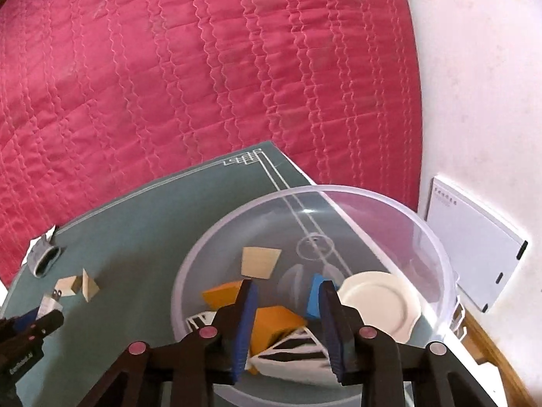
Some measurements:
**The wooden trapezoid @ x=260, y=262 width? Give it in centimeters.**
Roughly 3.4 cm.

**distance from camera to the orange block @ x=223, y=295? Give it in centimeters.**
16.8 cm or so.

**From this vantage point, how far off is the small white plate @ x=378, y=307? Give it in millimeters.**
152 mm, roughly.

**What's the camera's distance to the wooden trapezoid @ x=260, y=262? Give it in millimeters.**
I'd say 220 mm.

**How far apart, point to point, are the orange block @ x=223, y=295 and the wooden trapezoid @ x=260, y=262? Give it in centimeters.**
Around 6.0 cm.

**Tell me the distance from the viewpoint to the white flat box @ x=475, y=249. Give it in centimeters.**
57.7 cm.

